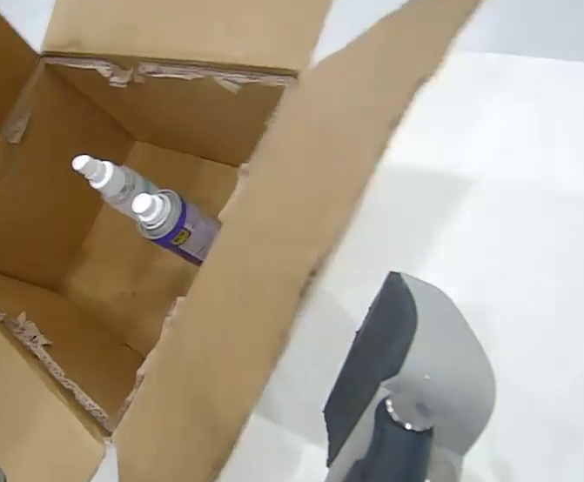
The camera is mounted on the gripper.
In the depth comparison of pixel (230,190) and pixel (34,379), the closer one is pixel (34,379).
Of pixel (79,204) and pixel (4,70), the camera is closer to pixel (4,70).
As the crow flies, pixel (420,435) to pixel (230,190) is 36.8cm.
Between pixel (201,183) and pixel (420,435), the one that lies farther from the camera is pixel (201,183).
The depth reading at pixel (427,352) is 8.7cm.
